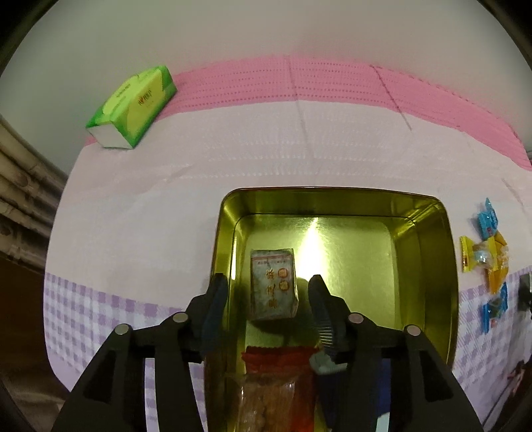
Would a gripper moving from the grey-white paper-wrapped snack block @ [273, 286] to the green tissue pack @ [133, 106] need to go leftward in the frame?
yes
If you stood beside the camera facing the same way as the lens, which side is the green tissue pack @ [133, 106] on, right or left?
left
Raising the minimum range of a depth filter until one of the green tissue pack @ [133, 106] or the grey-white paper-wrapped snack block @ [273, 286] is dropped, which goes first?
the grey-white paper-wrapped snack block
